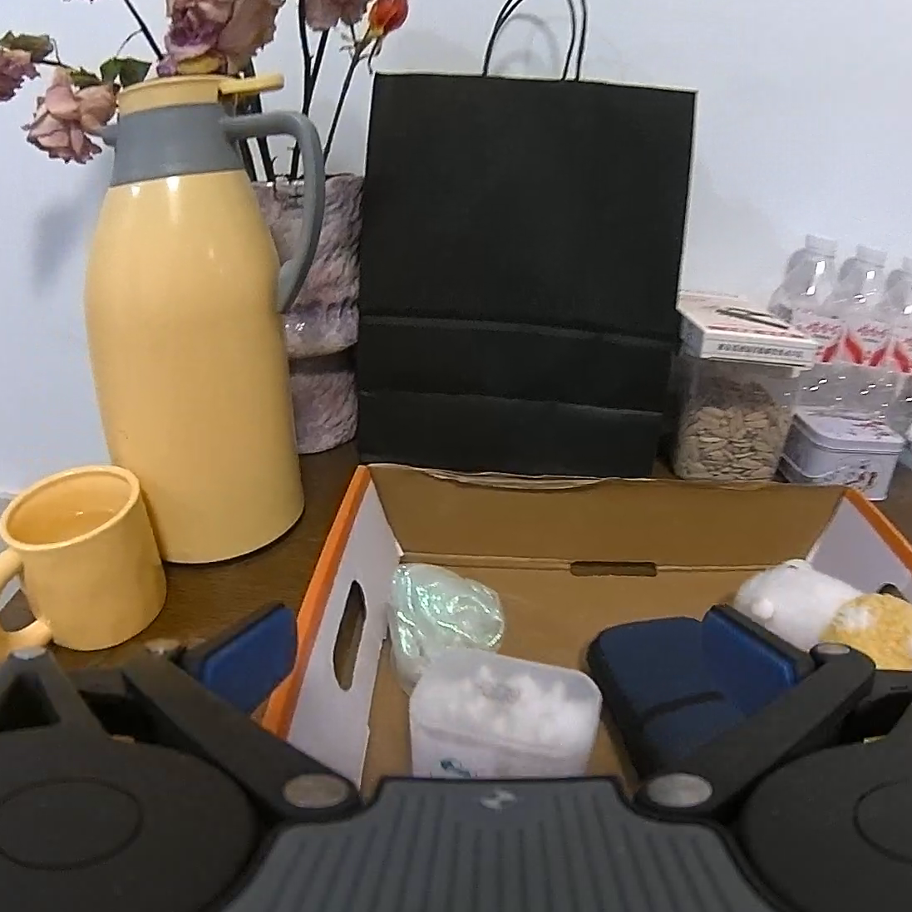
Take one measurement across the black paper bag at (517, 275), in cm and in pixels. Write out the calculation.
Real size: about 25.1 cm
Opposite edges: (359, 265), (677, 287)
Apparent size = sqrt((677 - 359)^2 + (287 - 265)^2) = 319 px
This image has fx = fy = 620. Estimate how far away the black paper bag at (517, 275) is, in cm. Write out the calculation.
Distance = focal length * real size / apparent size = 620 * 25.1 / 319 = 48.8 cm
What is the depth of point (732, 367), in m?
0.470
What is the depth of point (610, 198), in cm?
43.1
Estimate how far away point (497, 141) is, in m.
0.423
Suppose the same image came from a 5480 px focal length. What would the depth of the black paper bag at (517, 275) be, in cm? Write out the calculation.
Distance = focal length * real size / apparent size = 5480 * 25.1 / 319 = 431.2 cm
